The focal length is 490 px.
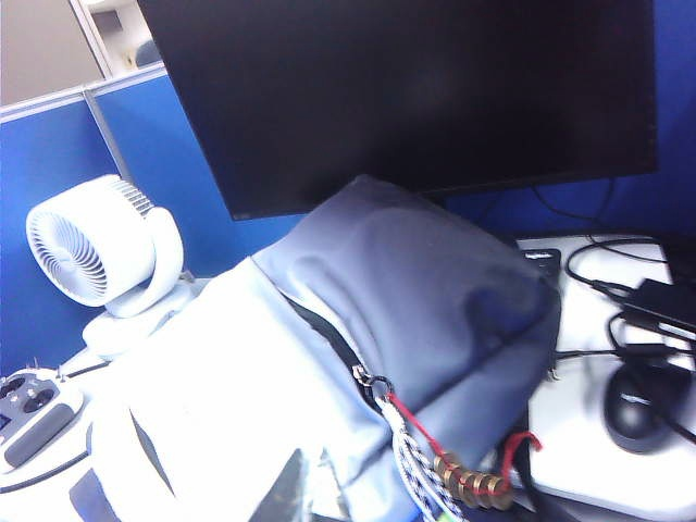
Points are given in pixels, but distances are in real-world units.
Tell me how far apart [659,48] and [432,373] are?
511 millimetres

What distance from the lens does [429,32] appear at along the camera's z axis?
564mm

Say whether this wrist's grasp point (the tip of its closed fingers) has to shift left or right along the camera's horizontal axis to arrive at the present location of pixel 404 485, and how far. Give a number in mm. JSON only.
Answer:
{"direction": "right", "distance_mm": 47}

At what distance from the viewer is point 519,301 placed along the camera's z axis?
41.8 cm

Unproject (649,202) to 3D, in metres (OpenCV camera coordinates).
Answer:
(0.423, -0.081, 0.711)

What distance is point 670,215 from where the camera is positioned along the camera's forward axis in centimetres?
70.9

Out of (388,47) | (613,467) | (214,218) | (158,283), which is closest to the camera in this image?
(613,467)

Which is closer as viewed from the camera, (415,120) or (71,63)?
(415,120)

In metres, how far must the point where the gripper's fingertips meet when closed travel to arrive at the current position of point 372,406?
0.32

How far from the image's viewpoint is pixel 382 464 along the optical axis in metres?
0.40

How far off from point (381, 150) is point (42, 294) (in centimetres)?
69.9

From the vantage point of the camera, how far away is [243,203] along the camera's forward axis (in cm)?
81.4

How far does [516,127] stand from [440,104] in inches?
3.66

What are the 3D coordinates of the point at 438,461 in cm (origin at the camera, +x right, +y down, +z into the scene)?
(6.5, 15.6, 38.3)

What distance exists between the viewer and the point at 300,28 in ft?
2.04

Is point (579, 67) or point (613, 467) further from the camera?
point (579, 67)

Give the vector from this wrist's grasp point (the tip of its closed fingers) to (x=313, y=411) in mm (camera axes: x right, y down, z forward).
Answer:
(-25, 92, 324)

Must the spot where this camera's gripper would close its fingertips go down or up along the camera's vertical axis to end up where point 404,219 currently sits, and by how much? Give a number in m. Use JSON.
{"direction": "up", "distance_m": 0.077}

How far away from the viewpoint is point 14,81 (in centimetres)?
150.8

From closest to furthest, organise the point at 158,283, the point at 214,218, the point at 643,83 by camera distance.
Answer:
the point at 643,83 → the point at 158,283 → the point at 214,218

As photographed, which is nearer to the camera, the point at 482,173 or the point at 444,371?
the point at 444,371

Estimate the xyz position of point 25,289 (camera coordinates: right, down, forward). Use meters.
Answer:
(-0.593, 0.055, 0.896)

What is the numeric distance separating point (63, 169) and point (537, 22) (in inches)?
34.54

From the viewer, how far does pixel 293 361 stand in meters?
0.44

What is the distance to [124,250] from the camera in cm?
83.0

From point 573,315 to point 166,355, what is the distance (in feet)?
1.48

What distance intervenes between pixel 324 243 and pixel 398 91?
0.24 m
